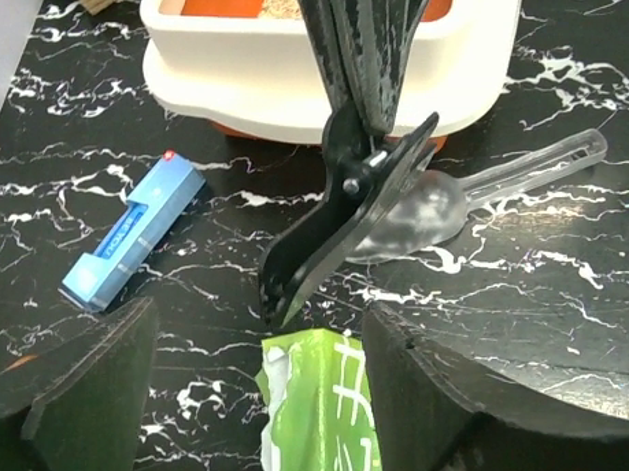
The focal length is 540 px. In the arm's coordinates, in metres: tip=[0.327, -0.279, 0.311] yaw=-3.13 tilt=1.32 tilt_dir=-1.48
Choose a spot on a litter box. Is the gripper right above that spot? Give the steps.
Litter box: at (229, 66)
Going straight down, the gripper lands at: (316, 379)
Gap right in the image ≈ -0.068 m
Gap up in the image ≈ 0.246 m
Image right, in the arm's axes = (cos(yaw), sin(yaw)) = (cos(-3.13), sin(-3.13)) = (-1.000, -0.012)
Image up, in the arm's axes = (-sin(yaw), cos(yaw)) = (0.012, -1.000)
Move = gap right × image right + gap up × image up = -0.068 × (-1.000, -0.012) + 0.246 × (0.012, -1.000) = (0.071, -0.245) m
Target = tip + move = (0.327, -0.279) + (0.071, -0.245) = (0.398, -0.524) m
Distance to move = √(0.071² + (-0.245)²) = 0.255 m
Lined up (within 0.02 m)? 0.255 ≥ 0.02, so no
